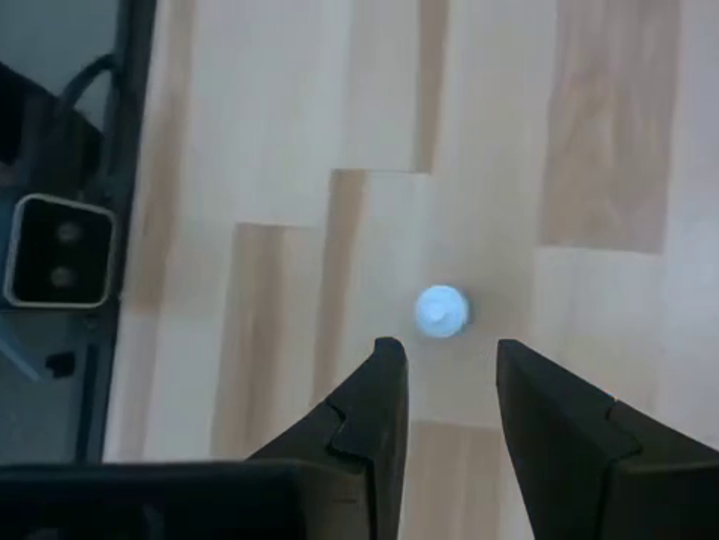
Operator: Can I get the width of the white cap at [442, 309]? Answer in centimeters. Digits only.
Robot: 1.8
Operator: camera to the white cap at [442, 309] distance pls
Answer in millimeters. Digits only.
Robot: 154
